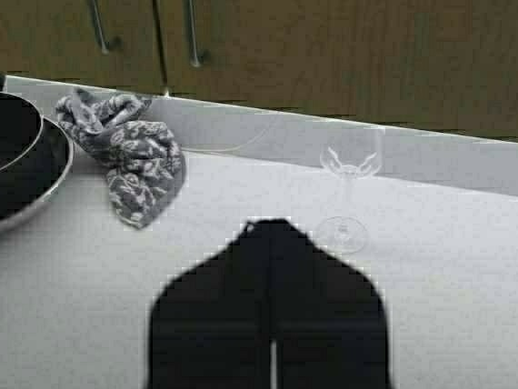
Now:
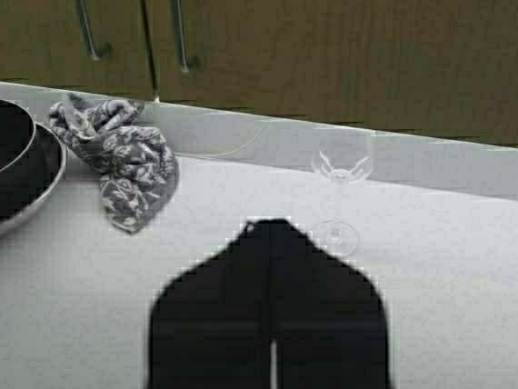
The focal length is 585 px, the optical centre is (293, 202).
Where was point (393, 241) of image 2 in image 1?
[401, 237]
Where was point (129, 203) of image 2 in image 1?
[136, 198]
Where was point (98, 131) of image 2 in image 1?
[105, 125]
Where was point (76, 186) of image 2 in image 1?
[84, 180]
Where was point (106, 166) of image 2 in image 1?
[113, 161]
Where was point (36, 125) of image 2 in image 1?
[44, 119]
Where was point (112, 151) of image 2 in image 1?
[119, 146]
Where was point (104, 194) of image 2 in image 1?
[111, 189]
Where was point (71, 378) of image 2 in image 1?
[78, 373]
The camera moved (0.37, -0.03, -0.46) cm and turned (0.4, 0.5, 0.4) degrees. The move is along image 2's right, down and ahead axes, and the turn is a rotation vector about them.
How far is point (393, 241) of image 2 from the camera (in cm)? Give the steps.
Match in image 1: (401, 237)
Lens distortion: small
Without the rotation = (401, 237) rotated by (-0.4, -0.5, -0.4) degrees = (396, 240)
Parallax in x = 396 - 393 = 3 px, too small to triangulate
Depth: about 79.8 cm
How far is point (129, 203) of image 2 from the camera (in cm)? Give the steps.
Match in image 1: (136, 198)
Lens distortion: small
Without the rotation = (136, 198) rotated by (-0.4, -0.5, -0.4) degrees = (131, 203)
Parallax in x = 131 - 129 = 2 px, too small to triangulate
Depth: about 80.6 cm
